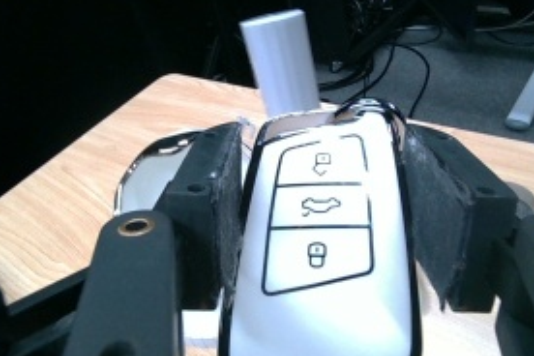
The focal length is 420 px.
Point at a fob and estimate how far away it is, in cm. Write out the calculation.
Pixel: (320, 312)
Edges: (244, 236), (409, 236)
Size in the image = 409 - 244 = 165 px
True size ≈ 3.5 cm
Distance = focal length · true size / size in the image = 420 · 3.5 / 165 = 8.9 cm
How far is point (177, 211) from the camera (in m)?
0.074
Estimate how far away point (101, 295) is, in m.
0.055
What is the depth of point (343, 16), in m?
1.597
